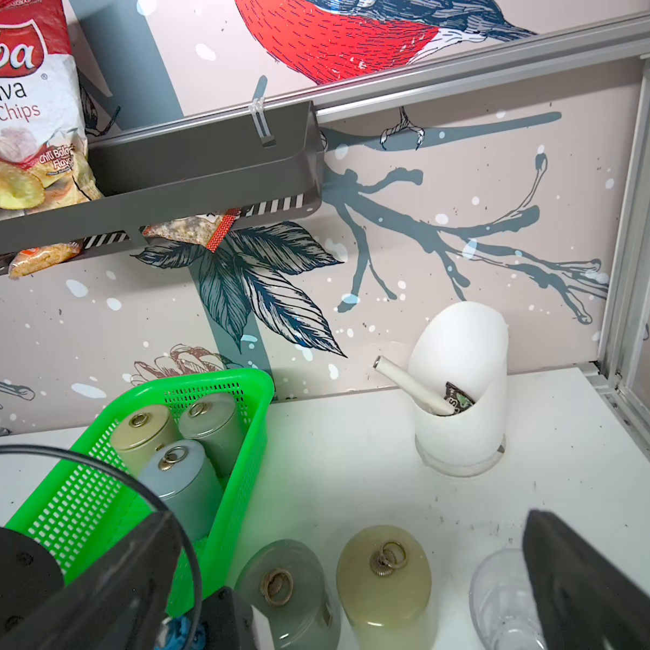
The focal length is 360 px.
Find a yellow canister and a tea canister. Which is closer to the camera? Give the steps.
Yellow canister: pixel (145, 431), depth ~ 49.5 cm
Tea canister: pixel (383, 563), depth ~ 29.9 cm
Depths: 29.9 < 49.5
Answer: tea canister
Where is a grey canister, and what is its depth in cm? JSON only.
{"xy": [177, 475], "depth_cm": 42.2}
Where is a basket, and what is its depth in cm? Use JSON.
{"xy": [80, 513], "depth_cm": 46.7}
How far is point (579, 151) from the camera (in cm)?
49.3
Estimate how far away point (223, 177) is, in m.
0.345
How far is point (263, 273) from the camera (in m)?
0.598
